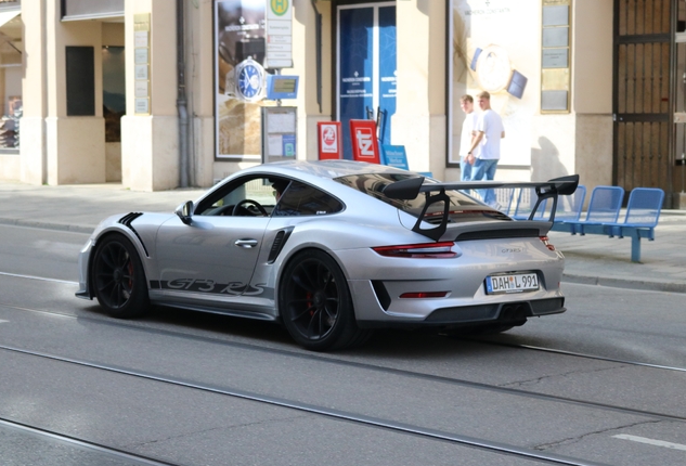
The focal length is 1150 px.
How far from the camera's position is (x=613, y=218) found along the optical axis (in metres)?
13.2

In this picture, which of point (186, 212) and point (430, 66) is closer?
point (186, 212)

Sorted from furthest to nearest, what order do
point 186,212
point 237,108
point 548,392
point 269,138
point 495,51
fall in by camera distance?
point 237,108
point 495,51
point 269,138
point 186,212
point 548,392

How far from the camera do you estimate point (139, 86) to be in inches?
968

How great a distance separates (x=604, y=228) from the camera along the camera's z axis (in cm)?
1306

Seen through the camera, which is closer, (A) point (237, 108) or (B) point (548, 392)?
(B) point (548, 392)

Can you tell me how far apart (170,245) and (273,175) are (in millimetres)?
993

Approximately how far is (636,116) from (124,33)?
13984mm

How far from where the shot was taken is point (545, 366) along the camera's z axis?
7.32 metres

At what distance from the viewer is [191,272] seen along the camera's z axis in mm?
8563

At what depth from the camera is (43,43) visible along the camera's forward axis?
26925mm

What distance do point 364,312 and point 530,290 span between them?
1149mm

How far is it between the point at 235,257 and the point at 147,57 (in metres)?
17.0

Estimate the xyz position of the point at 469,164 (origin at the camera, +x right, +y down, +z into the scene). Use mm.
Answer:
(2072, -1125, 18796)

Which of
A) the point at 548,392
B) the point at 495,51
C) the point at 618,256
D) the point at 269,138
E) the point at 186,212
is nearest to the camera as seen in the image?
the point at 548,392

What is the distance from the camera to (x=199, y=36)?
24.7 meters

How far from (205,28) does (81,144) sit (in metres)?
4.59

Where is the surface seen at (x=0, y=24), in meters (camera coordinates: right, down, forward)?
(-8.24, -5.02, 27.68)

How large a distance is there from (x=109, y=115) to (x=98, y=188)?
9.72 ft

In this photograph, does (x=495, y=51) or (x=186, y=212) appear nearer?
(x=186, y=212)

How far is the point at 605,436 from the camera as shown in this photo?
5535 millimetres

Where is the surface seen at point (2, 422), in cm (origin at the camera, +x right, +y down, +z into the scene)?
(-170, 95, 576)

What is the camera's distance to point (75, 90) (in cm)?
2700
